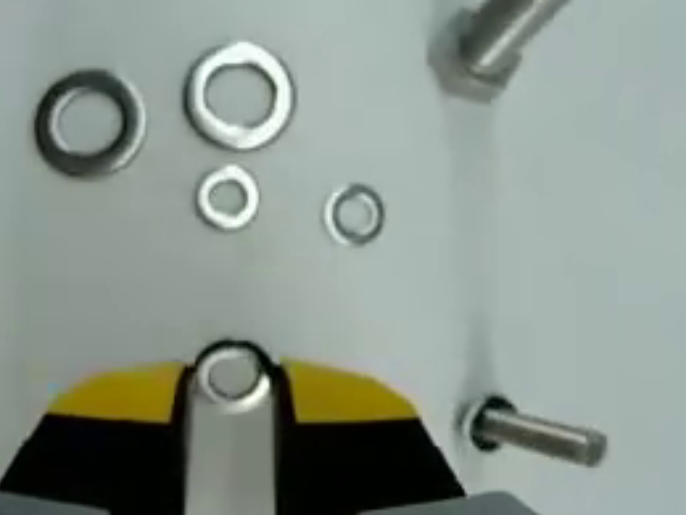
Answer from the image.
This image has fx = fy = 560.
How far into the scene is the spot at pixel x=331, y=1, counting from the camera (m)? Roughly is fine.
I'd estimate 0.18 m.
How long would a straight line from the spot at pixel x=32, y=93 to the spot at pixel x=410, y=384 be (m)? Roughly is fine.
0.15 m or so.
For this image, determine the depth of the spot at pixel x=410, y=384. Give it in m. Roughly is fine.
Approximately 0.17 m.
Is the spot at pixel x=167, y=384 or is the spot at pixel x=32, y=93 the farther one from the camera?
The spot at pixel x=32, y=93 lies farther out.
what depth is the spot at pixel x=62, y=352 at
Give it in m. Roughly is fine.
Close to 0.15 m.
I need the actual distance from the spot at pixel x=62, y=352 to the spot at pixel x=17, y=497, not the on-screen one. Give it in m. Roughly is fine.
I'd say 0.09 m.
